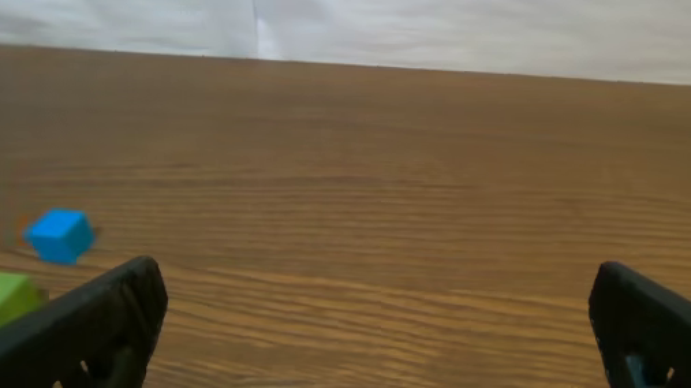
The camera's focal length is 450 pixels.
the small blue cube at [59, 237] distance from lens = 12 in.
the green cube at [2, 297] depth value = 10 in.
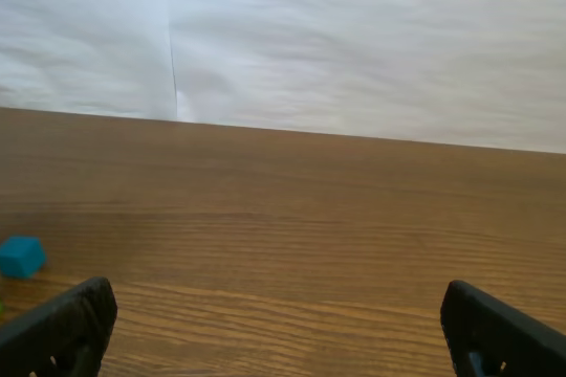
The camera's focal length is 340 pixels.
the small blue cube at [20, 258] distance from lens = 12 in.
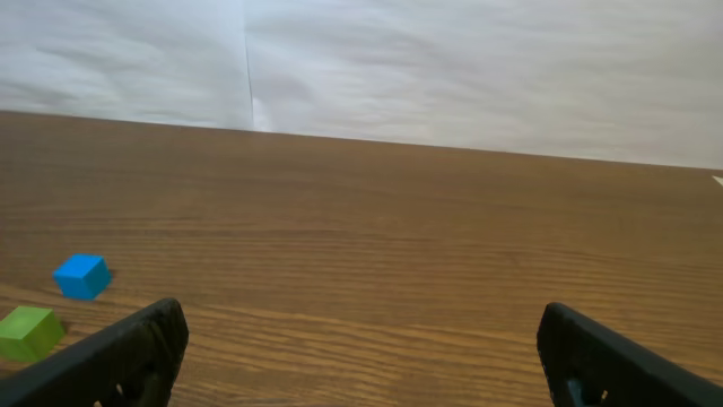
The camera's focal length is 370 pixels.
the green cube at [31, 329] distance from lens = 10 in.
